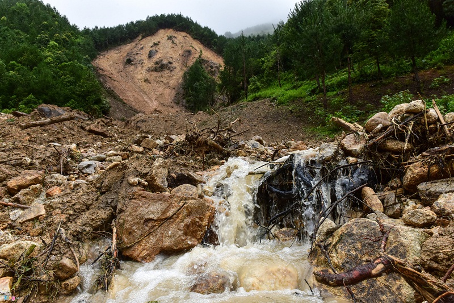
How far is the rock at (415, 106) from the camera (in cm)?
411.7
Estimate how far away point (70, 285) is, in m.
2.918
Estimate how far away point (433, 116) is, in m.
3.945
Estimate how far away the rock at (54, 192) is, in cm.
437.9
